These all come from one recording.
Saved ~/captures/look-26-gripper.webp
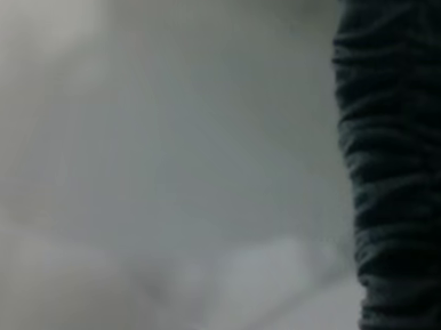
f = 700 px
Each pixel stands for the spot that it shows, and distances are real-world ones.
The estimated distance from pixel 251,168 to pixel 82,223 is 2.2 inches.
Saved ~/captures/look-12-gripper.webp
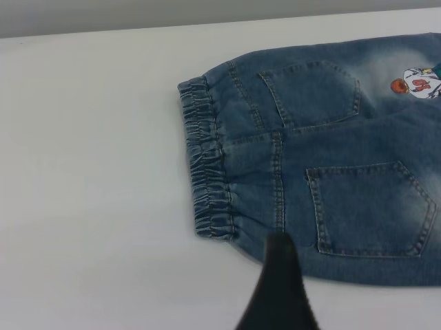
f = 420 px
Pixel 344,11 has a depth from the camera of 31.1 inches.
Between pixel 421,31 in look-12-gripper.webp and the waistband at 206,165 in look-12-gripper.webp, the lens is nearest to the waistband at 206,165 in look-12-gripper.webp.
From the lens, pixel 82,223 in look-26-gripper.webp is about 9.0 inches away.
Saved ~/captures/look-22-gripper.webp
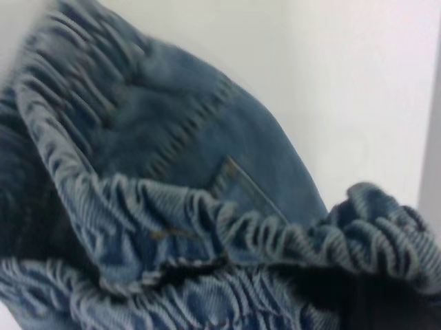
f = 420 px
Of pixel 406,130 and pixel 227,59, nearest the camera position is pixel 227,59.
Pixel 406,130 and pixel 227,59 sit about 9.7 inches from each other.
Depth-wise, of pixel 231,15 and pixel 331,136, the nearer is pixel 231,15.
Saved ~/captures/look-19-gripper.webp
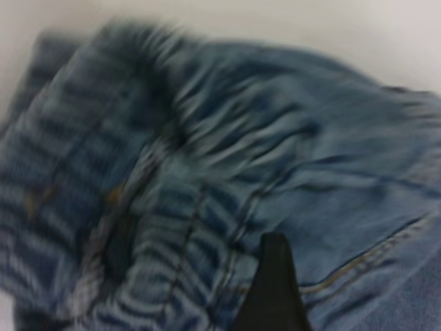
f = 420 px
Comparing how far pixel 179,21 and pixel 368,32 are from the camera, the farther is pixel 368,32.
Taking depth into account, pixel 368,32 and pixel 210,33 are 4.3 inches apart.
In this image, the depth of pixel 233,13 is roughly 8.2 inches.
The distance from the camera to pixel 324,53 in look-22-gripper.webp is 12.3 inches.
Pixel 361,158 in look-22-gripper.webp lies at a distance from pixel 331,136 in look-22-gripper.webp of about 2.2 inches.
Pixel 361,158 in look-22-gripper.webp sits 15.2 inches from the camera.
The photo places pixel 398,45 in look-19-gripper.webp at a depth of 10.7 inches.
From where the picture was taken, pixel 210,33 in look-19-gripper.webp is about 8.0 inches away.
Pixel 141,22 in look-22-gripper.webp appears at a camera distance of 8.5 inches.
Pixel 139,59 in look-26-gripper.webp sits 8.3 inches from the camera.
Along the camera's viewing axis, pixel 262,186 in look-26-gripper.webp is 9.2 inches out.
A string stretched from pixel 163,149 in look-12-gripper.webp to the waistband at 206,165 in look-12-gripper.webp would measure 2.8 inches.
